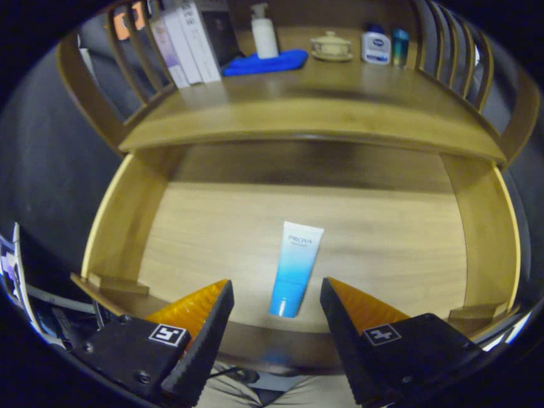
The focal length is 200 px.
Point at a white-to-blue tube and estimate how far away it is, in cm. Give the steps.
Pixel: (296, 269)
Edge pixels: (277, 267), (311, 274)
Apparent size = sqrt((311 - 277)^2 + (274 - 267)^2) = 35 px
Actual size ≈ 3.7 cm
Distance from the camera = focal length * actual size / apparent size = 200 * 3.7 / 35 = 21.1 cm
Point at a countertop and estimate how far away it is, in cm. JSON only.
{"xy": [312, 110], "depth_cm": 17.9}
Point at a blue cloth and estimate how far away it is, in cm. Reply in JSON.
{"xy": [266, 63], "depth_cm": 26.1}
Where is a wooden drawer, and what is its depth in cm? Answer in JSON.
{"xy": [125, 226], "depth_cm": 21.2}
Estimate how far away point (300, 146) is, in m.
0.314
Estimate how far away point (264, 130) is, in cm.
16.8
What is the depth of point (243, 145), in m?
0.333
